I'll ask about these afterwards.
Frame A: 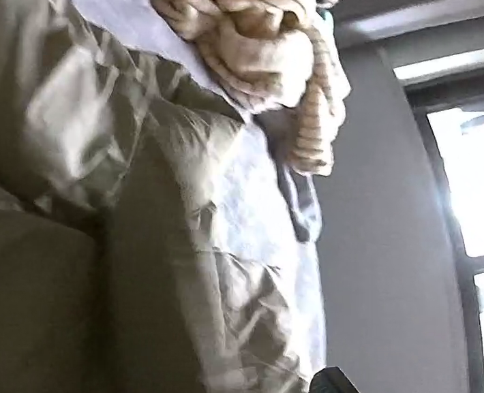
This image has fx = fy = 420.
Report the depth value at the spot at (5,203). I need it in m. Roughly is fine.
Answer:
About 0.16 meters
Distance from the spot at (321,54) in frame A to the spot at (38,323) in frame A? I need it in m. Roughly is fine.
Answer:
About 0.60 meters
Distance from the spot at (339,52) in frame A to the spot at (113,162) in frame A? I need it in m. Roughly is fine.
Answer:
About 1.47 meters
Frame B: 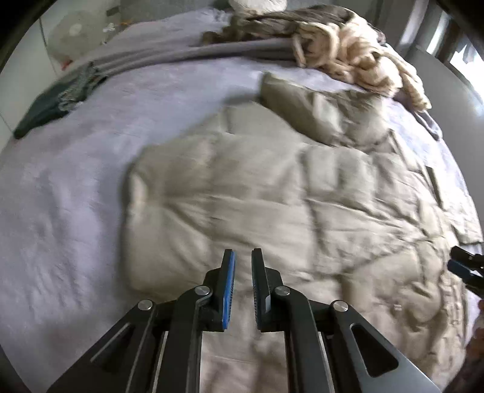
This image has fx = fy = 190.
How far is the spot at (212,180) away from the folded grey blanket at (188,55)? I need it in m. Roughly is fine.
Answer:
About 0.42 meters
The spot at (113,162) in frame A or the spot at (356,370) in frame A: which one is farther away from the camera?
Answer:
The spot at (356,370) in frame A
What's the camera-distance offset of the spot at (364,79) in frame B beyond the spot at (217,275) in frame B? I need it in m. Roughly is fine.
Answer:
About 0.28 meters
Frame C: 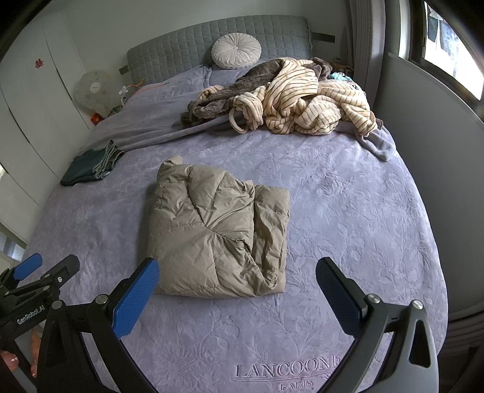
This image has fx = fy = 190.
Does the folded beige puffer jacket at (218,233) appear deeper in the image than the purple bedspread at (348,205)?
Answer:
No
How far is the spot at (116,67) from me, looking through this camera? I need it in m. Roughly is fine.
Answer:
About 1.06 meters
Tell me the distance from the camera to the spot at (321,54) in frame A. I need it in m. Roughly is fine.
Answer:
About 0.64 meters
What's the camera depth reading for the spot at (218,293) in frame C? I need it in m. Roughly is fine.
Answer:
About 0.28 meters
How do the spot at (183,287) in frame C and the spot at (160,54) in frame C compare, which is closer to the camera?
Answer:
The spot at (183,287) in frame C
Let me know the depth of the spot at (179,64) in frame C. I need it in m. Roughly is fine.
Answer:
About 1.18 meters
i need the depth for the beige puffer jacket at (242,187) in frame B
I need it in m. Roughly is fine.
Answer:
About 0.19 meters
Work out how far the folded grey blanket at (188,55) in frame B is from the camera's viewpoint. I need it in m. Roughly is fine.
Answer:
About 0.36 meters
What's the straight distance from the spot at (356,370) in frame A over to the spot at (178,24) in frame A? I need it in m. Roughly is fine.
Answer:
About 0.94 meters
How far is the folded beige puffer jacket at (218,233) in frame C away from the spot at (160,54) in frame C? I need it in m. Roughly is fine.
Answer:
About 1.61 meters
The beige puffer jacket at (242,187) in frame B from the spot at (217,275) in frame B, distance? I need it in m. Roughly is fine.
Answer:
About 0.11 meters
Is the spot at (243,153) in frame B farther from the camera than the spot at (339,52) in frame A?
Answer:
No
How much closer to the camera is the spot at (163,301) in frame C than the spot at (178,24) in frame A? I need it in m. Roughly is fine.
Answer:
0.17 meters
